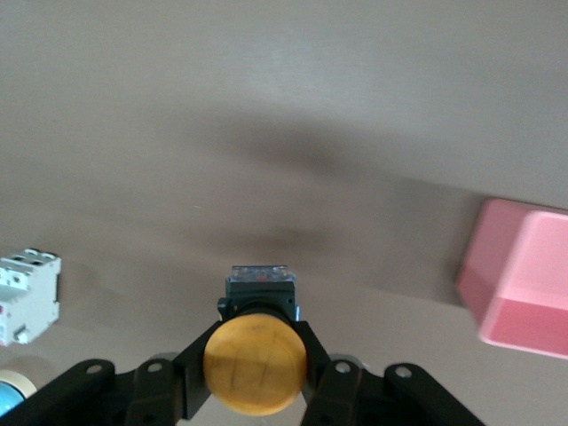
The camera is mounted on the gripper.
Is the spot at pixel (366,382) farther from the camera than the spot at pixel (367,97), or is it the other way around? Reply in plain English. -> Between the spot at pixel (367,97) and the spot at pixel (366,382), the one that lies farther from the camera is the spot at pixel (367,97).
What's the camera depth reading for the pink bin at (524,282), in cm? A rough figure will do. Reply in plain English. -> The pink bin at (524,282) is at a depth of 32 centimeters.
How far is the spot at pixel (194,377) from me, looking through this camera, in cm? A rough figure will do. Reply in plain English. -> The camera depth at the spot at pixel (194,377) is 12 centimeters.
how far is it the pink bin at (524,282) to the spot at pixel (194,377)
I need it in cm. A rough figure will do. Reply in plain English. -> The vector from the pink bin at (524,282) to the spot at pixel (194,377) has a length of 33 centimeters.
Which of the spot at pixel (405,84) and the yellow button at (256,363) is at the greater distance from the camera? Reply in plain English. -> Between the spot at pixel (405,84) and the yellow button at (256,363), the one lying at greater depth is the spot at pixel (405,84).
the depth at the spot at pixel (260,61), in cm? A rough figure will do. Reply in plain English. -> Looking through the camera, the spot at pixel (260,61) is about 28 centimeters away.
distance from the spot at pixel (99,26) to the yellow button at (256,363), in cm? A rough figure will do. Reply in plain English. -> From the spot at pixel (99,26) to the yellow button at (256,363) it is 30 centimeters.
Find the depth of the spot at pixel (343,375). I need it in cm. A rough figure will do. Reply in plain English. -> Along the camera's viewing axis, the spot at pixel (343,375) is 11 centimeters out.
